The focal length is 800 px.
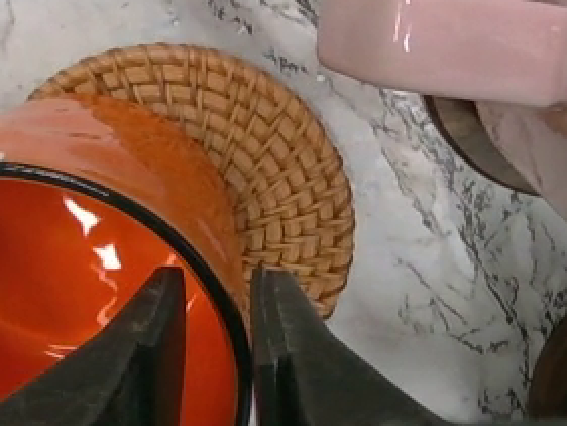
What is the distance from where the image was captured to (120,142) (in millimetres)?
166

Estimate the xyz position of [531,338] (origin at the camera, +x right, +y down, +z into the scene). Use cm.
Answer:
(7.6, 3.8, 24.9)

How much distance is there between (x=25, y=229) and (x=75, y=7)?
6.1 cm

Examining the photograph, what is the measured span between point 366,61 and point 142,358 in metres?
0.052

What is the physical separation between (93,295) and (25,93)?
2.34 inches

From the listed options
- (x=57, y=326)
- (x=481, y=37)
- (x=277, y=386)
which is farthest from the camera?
(x=57, y=326)

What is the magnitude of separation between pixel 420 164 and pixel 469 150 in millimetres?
14

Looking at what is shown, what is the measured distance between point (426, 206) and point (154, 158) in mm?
96

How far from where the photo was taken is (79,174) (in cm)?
13.2

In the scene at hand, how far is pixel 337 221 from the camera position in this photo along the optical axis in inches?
8.97

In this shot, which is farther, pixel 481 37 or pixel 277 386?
pixel 481 37

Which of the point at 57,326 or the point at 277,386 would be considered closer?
the point at 277,386

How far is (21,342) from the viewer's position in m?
0.205

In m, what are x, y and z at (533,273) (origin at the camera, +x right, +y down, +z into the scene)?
(0.075, 0.018, 0.242)

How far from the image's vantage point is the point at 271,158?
0.724ft

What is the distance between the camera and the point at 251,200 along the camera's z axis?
0.224 m

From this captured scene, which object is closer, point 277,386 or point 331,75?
point 277,386

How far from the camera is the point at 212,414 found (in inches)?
6.17

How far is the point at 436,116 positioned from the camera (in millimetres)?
220

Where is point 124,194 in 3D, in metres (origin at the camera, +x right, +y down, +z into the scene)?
(-0.027, -0.003, 0.133)

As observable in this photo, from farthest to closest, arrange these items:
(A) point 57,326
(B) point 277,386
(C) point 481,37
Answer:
(A) point 57,326
(C) point 481,37
(B) point 277,386

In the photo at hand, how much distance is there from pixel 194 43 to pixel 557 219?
4.62 inches

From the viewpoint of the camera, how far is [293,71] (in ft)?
0.717
